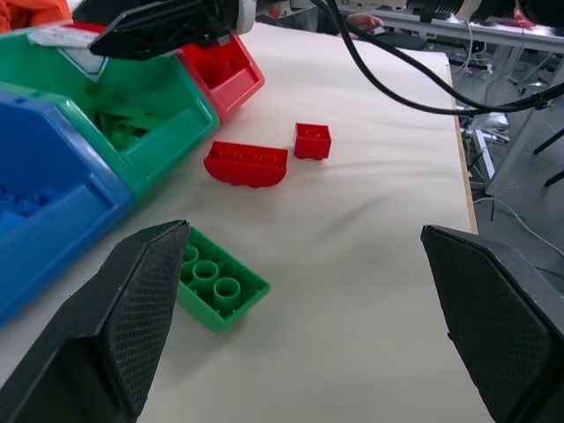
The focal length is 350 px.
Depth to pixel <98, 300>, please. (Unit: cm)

6 centimeters

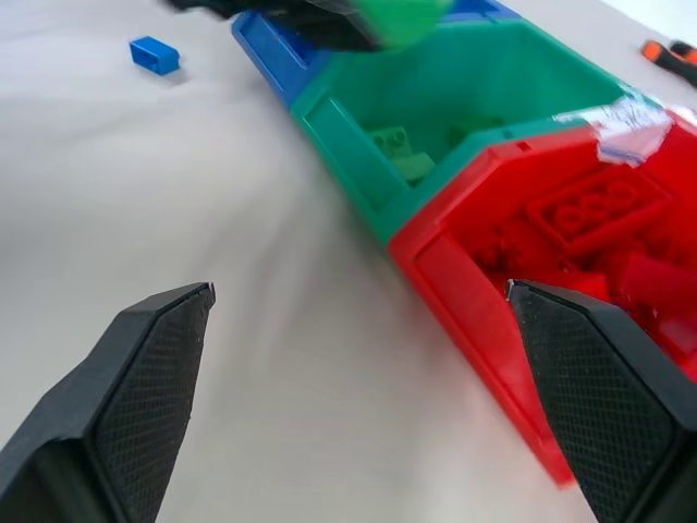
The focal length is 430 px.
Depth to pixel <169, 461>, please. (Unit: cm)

7 centimeters

